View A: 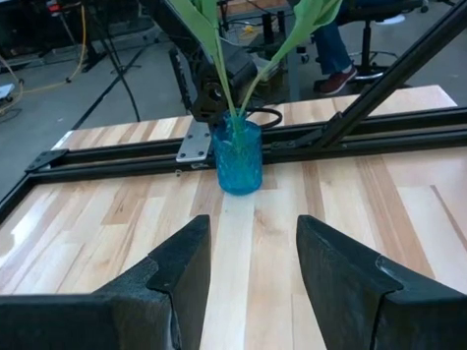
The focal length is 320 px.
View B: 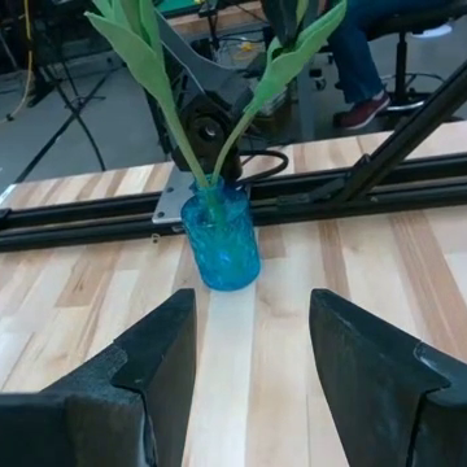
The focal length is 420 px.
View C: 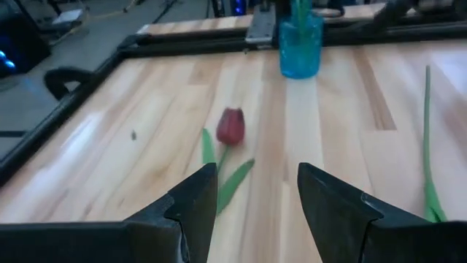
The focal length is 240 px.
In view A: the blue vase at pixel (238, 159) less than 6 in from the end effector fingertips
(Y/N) N
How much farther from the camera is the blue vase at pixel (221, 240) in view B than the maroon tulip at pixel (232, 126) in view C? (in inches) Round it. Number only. 5
